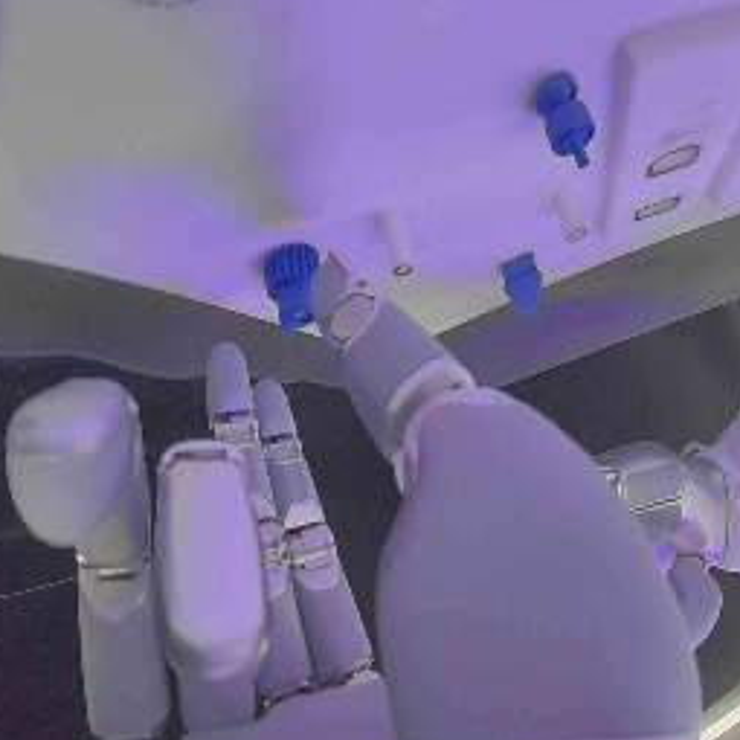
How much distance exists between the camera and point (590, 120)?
0.098 m

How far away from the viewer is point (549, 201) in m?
0.162

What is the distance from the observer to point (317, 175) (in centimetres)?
11.8

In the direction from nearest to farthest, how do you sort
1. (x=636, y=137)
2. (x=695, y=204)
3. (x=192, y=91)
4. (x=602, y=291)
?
(x=192, y=91), (x=636, y=137), (x=695, y=204), (x=602, y=291)

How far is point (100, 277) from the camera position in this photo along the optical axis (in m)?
0.120

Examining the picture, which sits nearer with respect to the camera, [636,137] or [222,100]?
[222,100]

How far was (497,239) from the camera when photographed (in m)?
0.185

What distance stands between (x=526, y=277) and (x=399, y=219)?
9.0cm

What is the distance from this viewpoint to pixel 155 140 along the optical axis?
8.5 cm

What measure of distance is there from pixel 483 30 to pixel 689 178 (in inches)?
4.99

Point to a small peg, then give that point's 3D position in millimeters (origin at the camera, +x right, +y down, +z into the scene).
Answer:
(294, 280), at (-28, -27, 146)

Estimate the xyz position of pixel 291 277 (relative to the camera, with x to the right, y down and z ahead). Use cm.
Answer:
(-2.9, -2.8, 14.6)

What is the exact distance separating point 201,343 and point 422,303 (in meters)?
0.127

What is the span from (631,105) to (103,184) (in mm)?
154

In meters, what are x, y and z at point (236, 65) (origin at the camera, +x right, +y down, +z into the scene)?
(-0.029, -0.055, 0.077)

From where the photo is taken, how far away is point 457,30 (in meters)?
0.082

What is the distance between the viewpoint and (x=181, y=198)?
0.106m

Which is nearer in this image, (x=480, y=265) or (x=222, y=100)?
(x=222, y=100)
